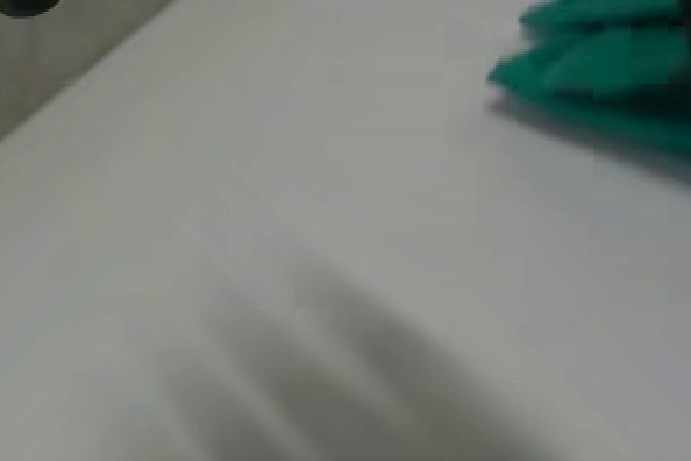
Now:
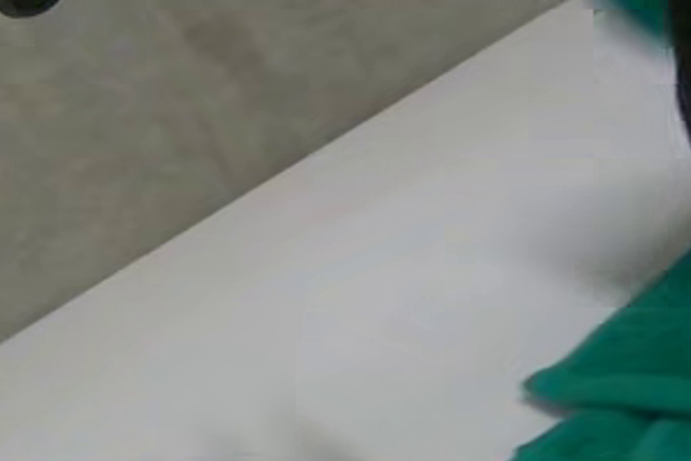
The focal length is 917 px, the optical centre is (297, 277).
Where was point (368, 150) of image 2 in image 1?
out of view
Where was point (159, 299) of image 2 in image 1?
[213, 27]
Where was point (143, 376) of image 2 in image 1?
[220, 93]
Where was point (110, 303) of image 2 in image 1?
[161, 41]
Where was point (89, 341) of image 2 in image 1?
[151, 76]
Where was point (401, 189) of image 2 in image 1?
out of view
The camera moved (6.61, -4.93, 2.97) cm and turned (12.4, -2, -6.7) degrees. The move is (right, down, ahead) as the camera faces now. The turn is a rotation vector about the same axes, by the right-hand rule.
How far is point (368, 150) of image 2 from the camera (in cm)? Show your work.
Same point in image 1: out of view, so can't triangulate
Estimated depth ≈ 64.1 cm
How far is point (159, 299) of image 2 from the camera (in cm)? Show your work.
Same point in image 1: (213, 27)
Lens distortion: small
With the camera's turn undone = (213, 27) rotated by (-12.4, 2, 6.7) degrees = (265, 225)
Parallax in x = 265 − 159 = 106 px
Pixels from centre = 265 − 297 = -32 px
Depth = (focal length × move right − pixels from centre × move ahead) ÷ parallax = (917 × 6.61 − (-32) × 2.97) ÷ 106 = (6061.37 − (-95.04)) ÷ 106 = 6156.41 ÷ 106 = 58.1 cm
